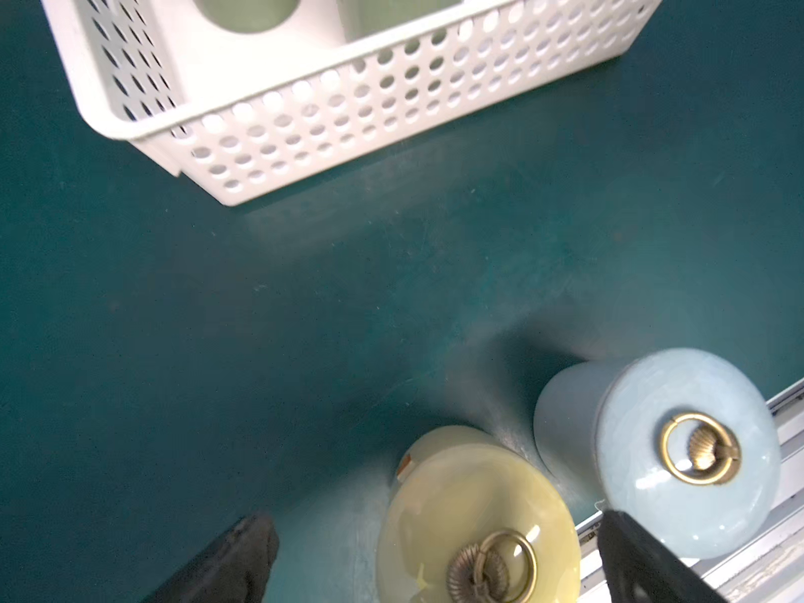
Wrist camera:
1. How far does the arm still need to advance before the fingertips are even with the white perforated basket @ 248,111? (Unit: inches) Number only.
4.9
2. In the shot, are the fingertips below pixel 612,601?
no
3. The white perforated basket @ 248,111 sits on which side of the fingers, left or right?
left
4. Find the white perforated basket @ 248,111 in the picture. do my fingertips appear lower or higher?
lower
